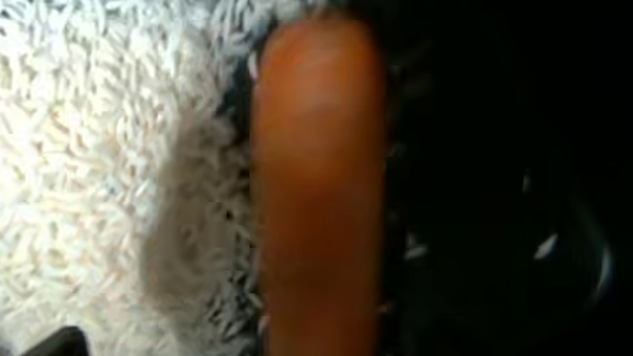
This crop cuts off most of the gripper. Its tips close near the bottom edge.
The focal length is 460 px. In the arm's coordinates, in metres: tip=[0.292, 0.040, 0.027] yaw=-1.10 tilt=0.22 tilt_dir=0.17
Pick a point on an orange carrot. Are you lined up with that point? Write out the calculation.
Orange carrot: at (314, 227)
Going straight down, the gripper lands at: (242, 283)
Error right in the picture: about 0.013 m
Error up in the picture: about 0.024 m
Picture right, in the arm's axes = (cos(yaw), sin(yaw)) = (cos(-1.10), sin(-1.10)) = (0.454, -0.891)
Picture up, in the arm's axes = (-sin(yaw), cos(yaw)) = (0.891, 0.454)
Move = error right * picture right + error up * picture up = 0.013 * (0.454, -0.891) + 0.024 * (0.891, 0.454) = (0.027, -0.001) m
Target = tip + move = (0.292, 0.040) + (0.027, -0.001) = (0.319, 0.039) m
Length of the move = sqrt(0.027^2 + (-0.001)^2) = 0.027 m
Lined up (within 0.02 m)? 0.027 >= 0.02, so no
